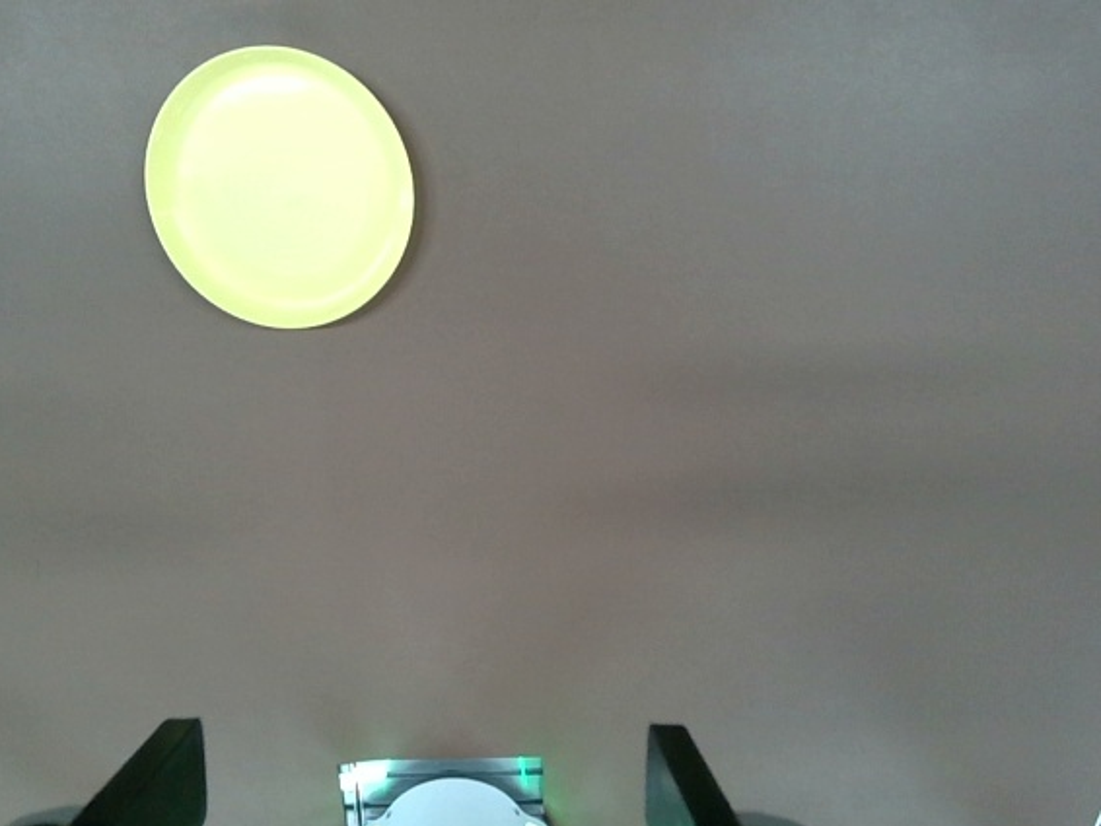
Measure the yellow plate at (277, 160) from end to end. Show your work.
True span ~ 18.5 cm
Endpoints: (280, 47), (280, 327)
Span in the image = 327 - 47 = 280 px
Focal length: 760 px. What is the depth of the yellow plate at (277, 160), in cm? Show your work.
Depth = focal length * true span / span in the image = 760 * 18.5 / 280 = 50.2 cm
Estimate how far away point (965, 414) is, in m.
0.604
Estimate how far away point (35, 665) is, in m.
0.675
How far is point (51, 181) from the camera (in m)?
0.530
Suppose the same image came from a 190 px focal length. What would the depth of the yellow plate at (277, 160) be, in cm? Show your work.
Depth = focal length * true span / span in the image = 190 * 18.5 / 280 = 12.6 cm
